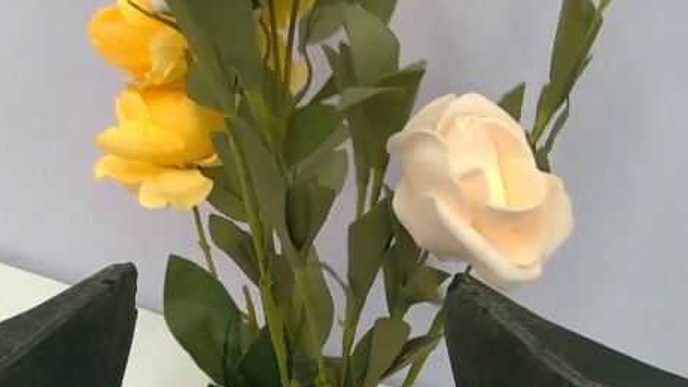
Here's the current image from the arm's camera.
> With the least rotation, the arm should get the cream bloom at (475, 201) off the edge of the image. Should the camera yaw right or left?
Left
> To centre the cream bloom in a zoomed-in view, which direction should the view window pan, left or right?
Right
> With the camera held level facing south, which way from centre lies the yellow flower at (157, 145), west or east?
East
